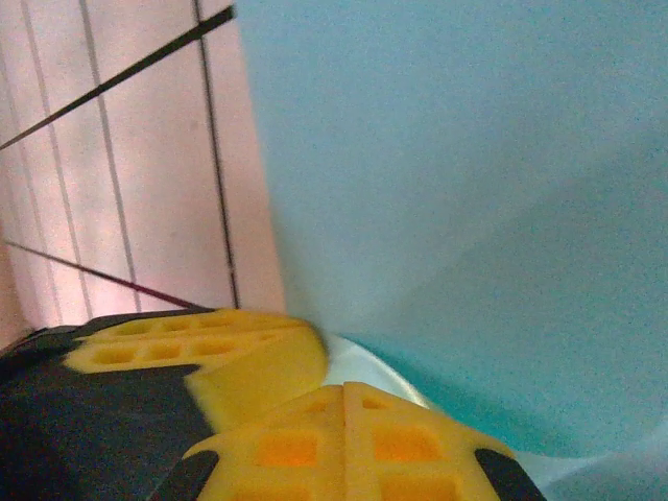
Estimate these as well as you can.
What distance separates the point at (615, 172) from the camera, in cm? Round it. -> 6 cm
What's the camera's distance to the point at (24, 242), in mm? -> 417 mm
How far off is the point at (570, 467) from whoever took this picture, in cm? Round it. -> 8 cm
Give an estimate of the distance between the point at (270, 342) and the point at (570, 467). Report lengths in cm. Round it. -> 7 cm
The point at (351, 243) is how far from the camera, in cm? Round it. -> 11 cm
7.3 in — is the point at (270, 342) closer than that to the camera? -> yes
